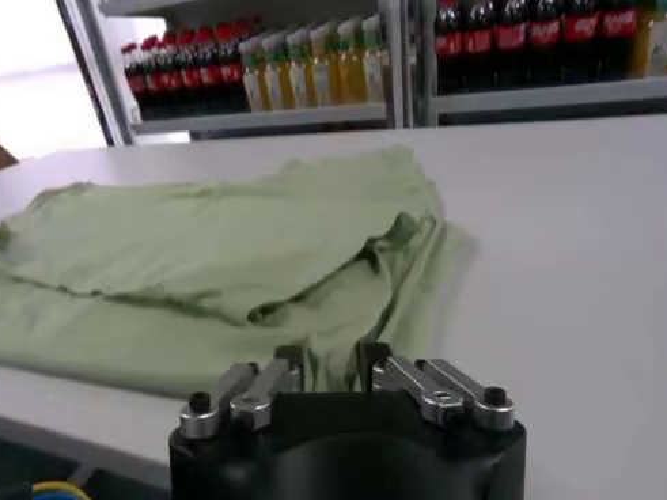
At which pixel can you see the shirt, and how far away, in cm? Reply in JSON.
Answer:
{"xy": [196, 250], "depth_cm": 42.2}

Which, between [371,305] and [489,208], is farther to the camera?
[489,208]

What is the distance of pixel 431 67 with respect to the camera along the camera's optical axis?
1.13 meters

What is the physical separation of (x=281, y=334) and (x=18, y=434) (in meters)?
0.18

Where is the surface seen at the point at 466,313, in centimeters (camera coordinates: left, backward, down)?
(-8.9, -30.5, 4.3)

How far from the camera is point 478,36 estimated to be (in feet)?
3.53

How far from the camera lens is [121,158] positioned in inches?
31.85

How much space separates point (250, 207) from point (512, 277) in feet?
0.93

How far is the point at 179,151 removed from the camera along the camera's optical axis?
78.0 centimetres

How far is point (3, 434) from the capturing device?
0.934 feet

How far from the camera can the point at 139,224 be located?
50.5cm

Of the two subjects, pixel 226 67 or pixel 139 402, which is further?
pixel 226 67

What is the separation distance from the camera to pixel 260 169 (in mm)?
627

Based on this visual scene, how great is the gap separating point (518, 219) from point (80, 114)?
2.65m

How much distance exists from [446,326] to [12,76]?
9.988ft

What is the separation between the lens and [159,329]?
32.5 cm

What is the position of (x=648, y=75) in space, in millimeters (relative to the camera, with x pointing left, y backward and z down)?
(-692, -1006, -383)
